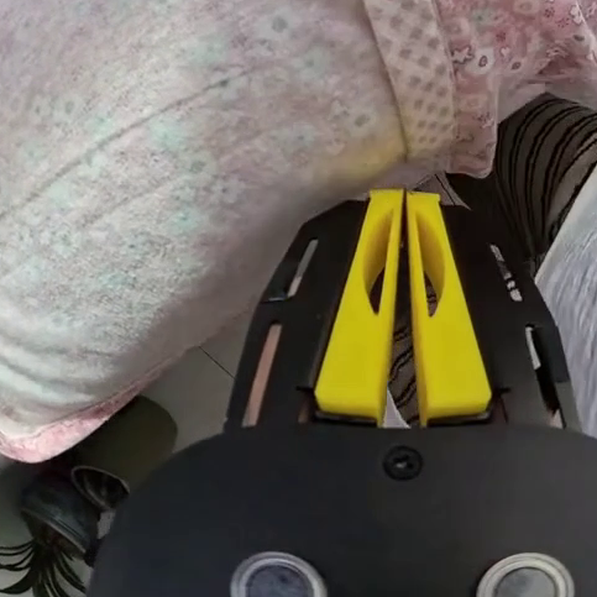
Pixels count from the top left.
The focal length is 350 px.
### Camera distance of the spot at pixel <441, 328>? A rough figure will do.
Roughly 75mm.

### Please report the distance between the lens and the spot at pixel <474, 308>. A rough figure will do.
It's 76mm away.

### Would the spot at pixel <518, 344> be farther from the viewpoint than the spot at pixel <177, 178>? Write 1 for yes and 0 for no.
0

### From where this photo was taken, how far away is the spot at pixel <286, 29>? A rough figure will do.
I'd estimate 103mm.

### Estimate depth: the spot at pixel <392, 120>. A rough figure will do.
Roughly 131mm from the viewpoint.

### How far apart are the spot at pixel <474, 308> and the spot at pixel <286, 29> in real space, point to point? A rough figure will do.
My estimate is 114mm.

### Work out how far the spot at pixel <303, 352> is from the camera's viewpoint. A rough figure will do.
I'd say 78mm.

